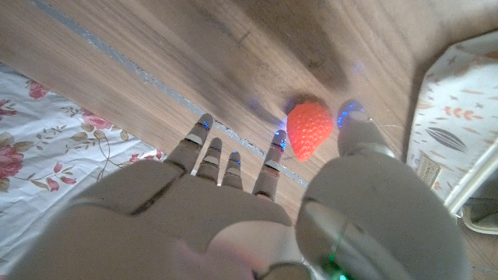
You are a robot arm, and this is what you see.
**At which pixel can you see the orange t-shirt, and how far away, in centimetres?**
This photo doesn't show any orange t-shirt.

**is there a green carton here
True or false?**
False

